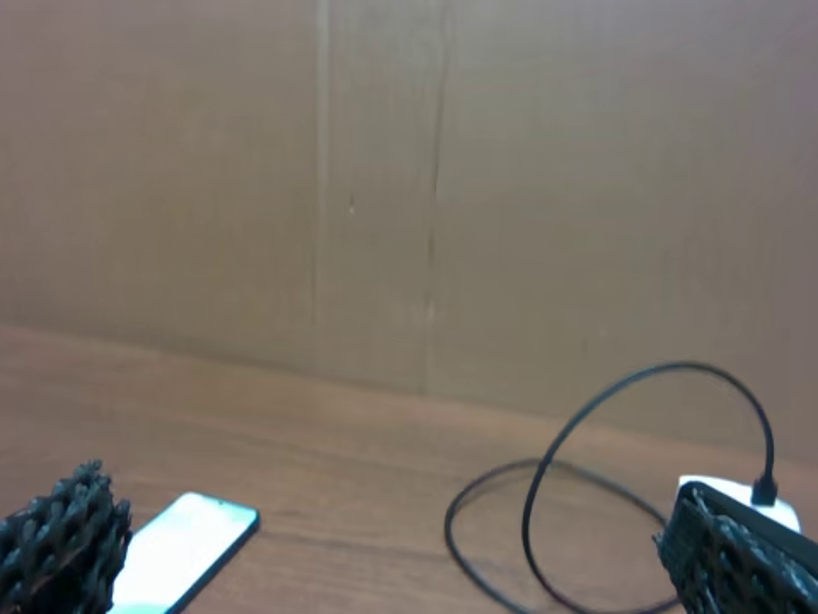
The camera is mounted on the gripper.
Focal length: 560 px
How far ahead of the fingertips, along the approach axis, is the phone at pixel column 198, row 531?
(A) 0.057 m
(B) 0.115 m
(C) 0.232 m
C
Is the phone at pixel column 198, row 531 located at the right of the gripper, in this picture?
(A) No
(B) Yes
A
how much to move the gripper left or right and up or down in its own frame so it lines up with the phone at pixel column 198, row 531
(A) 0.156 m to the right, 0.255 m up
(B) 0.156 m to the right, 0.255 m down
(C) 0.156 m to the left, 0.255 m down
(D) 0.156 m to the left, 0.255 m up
C
